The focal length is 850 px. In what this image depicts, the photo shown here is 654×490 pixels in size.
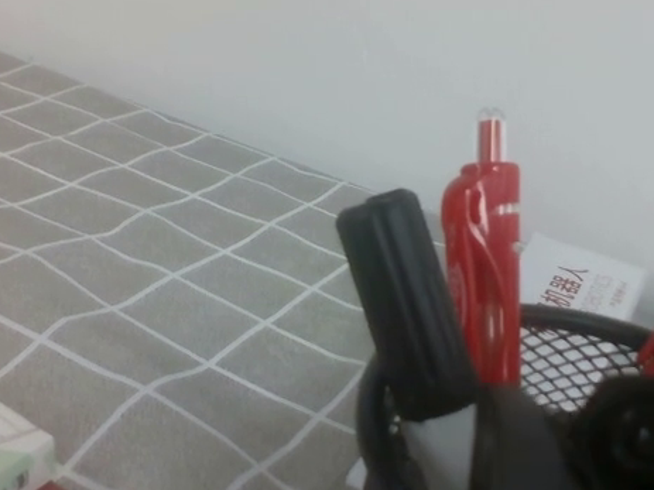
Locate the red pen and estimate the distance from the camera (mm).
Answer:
(483, 267), 164 mm

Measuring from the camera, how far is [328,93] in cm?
49.7

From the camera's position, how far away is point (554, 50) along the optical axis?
1.397ft

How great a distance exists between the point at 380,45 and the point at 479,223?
32.2 cm

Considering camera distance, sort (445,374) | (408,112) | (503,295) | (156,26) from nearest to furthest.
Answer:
(445,374)
(503,295)
(408,112)
(156,26)

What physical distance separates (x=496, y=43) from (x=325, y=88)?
103mm

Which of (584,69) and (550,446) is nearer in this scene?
(550,446)

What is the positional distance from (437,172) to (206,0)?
172 mm

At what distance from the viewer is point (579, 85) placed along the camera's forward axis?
426mm

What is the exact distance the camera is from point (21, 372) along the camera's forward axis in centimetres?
29.0

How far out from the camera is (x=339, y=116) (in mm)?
498

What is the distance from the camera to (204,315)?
13.54 inches

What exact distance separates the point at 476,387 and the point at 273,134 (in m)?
0.40

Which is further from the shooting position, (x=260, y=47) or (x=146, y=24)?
(x=146, y=24)

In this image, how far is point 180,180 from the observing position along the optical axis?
1.515 ft

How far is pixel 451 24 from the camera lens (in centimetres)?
44.6

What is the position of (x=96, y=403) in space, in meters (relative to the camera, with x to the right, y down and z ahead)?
(-0.078, 0.053, 0.284)

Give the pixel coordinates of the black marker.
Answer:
(406, 302)

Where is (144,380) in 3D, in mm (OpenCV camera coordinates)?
(-65, 48, 299)
